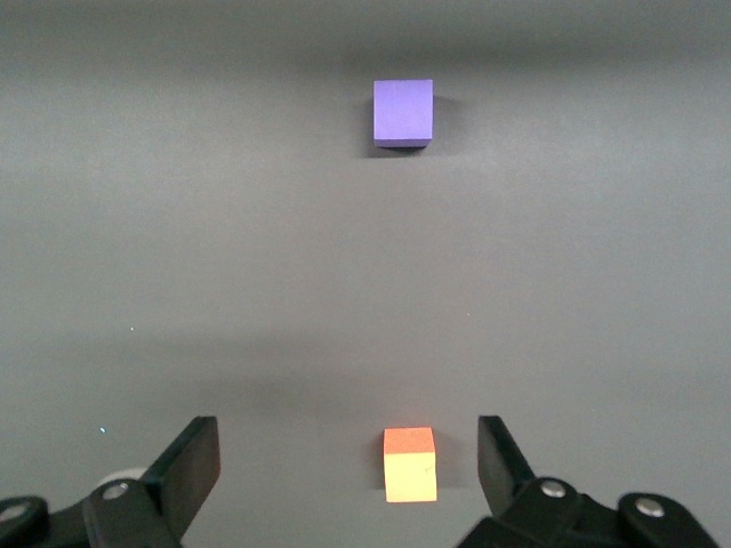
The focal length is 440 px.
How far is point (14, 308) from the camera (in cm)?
57.3
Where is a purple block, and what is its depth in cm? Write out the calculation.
Pixel: (403, 111)
Edge pixels: (403, 80), (403, 147)
Size in the image = 147 - 80 = 67 px
Physical size ≈ 6.8 cm
Distance = focal length · physical size / size in the image = 440 · 6.8 / 67 = 44.7 cm
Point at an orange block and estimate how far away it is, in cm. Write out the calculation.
Pixel: (410, 464)
Edge pixels: (408, 427), (411, 502)
Size in the image = √((411 - 408)² + (502 - 427)²) = 75 px
Physical size ≈ 8.6 cm
Distance = focal length · physical size / size in the image = 440 · 8.6 / 75 = 50.5 cm
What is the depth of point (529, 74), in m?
0.50
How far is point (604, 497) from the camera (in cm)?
57.0
